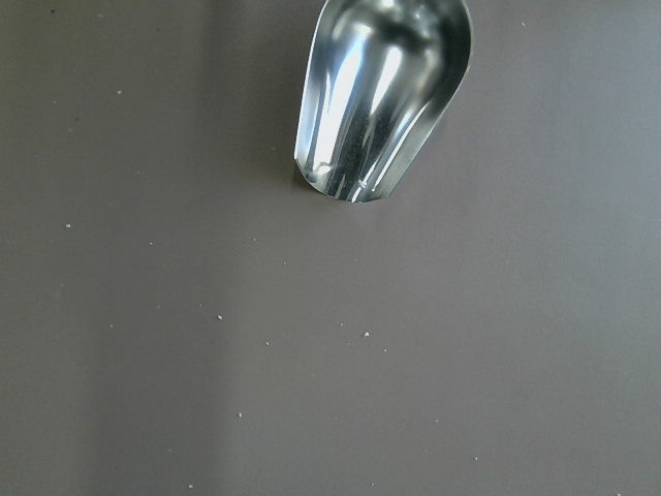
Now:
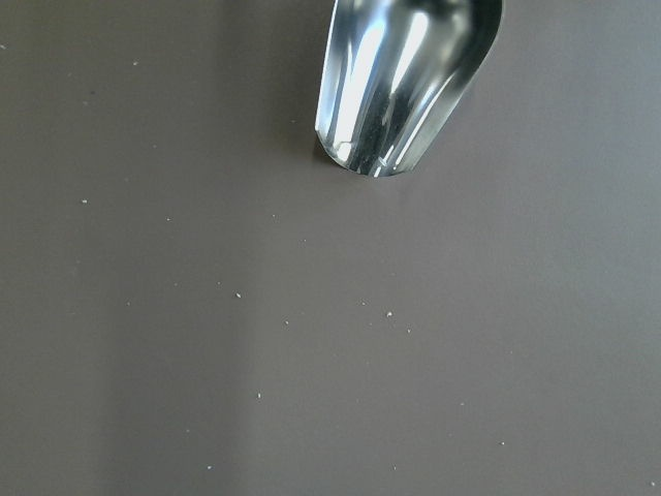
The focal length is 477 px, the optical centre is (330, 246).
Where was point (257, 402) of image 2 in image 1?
[238, 421]
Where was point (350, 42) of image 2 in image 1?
[328, 74]
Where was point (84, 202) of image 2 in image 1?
[68, 226]
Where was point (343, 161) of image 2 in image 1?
[321, 187]
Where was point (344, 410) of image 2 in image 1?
[323, 428]
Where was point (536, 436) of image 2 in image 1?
[508, 451]
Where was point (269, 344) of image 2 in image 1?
[249, 365]
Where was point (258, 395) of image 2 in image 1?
[239, 414]
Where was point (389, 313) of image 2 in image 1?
[367, 333]
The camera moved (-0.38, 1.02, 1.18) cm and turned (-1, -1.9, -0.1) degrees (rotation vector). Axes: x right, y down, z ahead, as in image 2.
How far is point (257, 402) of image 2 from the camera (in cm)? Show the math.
Match in image 1: (238, 421)
Lens distortion: small
Corrected for the turn = (238, 421) rotated by (1, 1.9, 0.1) degrees = (255, 410)
Parallax in y = 410 − 402 = 8 px, too small to triangulate
Depth by eye ≈ 32.6 cm
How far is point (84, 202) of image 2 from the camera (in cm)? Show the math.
Match in image 1: (68, 226)
Lens distortion: small
Corrected for the turn = (68, 226) rotated by (1, 1.9, 0.1) degrees = (88, 218)
Parallax in y = 218 − 202 = 16 px
Pixels from centre = 218 − 246 = -28 px
Depth = (focal length × move down − pixels from centre × move ahead) / parallax = (477 × 1.02 − (-28) × 1.18) / 16 = (486.54 − (-33.04)) / 16 = 519.58 / 16 = 32.5 cm
